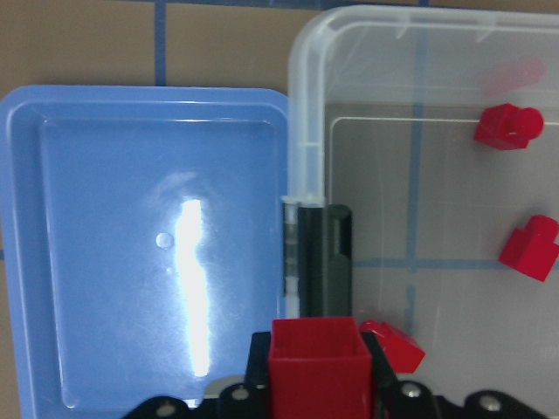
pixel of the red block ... (319, 366)
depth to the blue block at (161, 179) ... not in view
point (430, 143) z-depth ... 0.382 m
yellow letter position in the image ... can't see any yellow letter
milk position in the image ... not in the image
